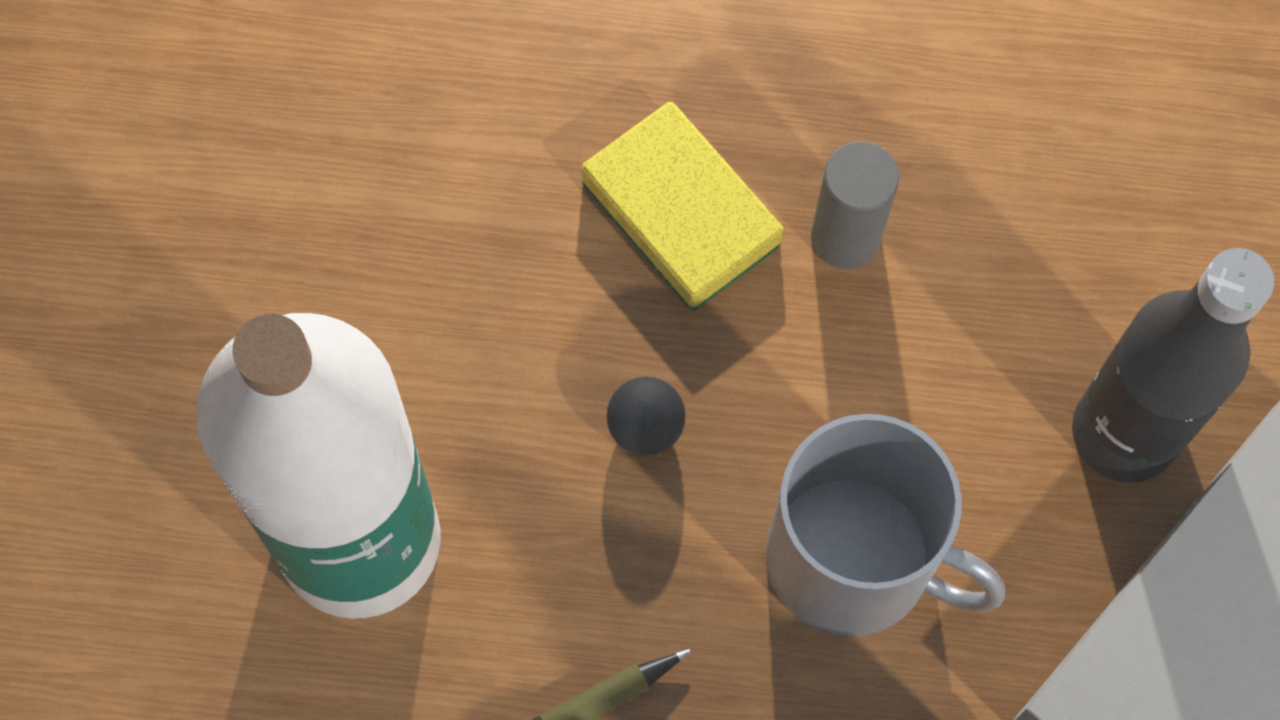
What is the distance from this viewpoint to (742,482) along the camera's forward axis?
117.3cm

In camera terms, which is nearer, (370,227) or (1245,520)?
(1245,520)

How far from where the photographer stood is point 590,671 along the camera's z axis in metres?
1.138

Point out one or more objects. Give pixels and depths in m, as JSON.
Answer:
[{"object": "sponge", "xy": [681, 206], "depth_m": 1.197}]

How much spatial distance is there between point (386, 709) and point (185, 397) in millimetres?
208

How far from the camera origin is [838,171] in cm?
113.8

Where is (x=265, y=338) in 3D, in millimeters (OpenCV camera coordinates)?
(-151, -9, 868)

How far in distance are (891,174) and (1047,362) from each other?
149 mm

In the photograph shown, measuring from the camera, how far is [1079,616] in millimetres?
1150

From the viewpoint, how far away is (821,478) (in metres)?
1.157

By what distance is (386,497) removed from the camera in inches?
38.59

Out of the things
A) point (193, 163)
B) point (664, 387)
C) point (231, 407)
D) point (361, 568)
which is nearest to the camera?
point (231, 407)

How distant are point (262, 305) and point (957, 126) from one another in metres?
0.410

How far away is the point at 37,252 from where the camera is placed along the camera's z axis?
1213 millimetres

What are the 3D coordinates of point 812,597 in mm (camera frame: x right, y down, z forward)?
(87, 120, 1091)

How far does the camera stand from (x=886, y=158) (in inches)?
44.91

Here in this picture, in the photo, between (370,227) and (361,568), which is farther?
(370,227)

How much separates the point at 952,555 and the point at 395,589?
0.287 meters
